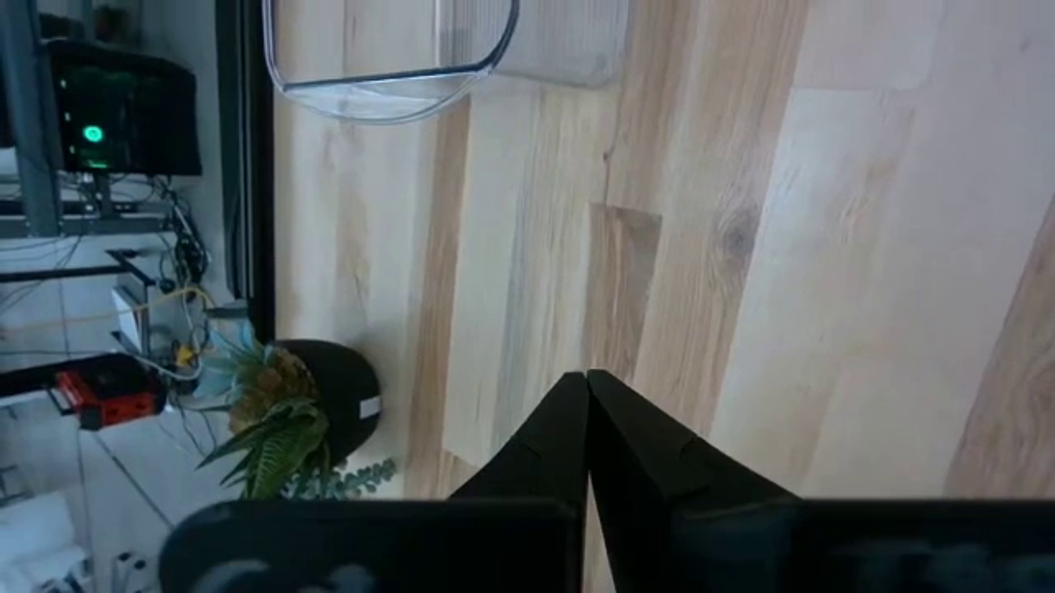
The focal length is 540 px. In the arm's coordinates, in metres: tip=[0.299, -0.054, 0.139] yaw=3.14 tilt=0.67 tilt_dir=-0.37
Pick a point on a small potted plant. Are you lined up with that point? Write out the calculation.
Small potted plant: at (299, 387)
Spot straight below the gripper: (765, 310)
Error right in the picture: about -0.268 m
Error up in the picture: about -0.065 m
Picture right, in the arm's axes = (cos(yaw), sin(yaw)) = (cos(3.14), sin(3.14)) = (-1.000, 0.002)
Picture up, in the arm's axes = (-sin(yaw), cos(yaw)) = (-0.002, -1.000)
Move = error right * picture right + error up * picture up = -0.268 * (-1.000, 0.002) + (-0.065) * (-0.002, -1.000) = (0.268, 0.064) m
Target = tip + move = (0.299, -0.054) + (0.268, 0.064) = (0.567, 0.010) m
Distance to move = sqrt(0.268^2 + 0.064^2) = 0.276 m
Lined up (within 0.02 m)? 0.276 >= 0.02, so no
